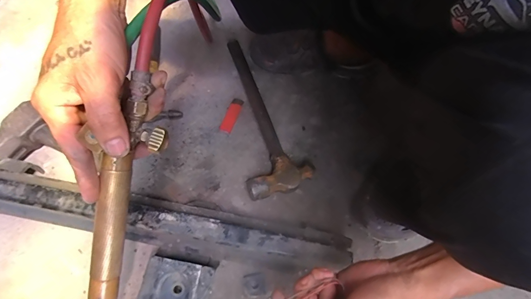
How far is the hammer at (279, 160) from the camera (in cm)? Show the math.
Edges: (228, 41), (310, 178)
Real size across the view: about 31.1 cm
Size in the image = sqrt((310 - 228)^2 + (178 - 41)^2) = 160 px
Focal length: about 320 px
Distance = focal length * real size / size in the image = 320 * 31.1 / 160 = 62.2 cm
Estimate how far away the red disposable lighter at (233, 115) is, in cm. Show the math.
Edges: (238, 98), (224, 132)
Real size across the view: about 7.2 cm
Size in the image = sqrt((238 - 224)^2 + (132 - 98)^2) = 37 px
Distance = focal length * real size / size in the image = 320 * 7.2 / 37 = 62.3 cm
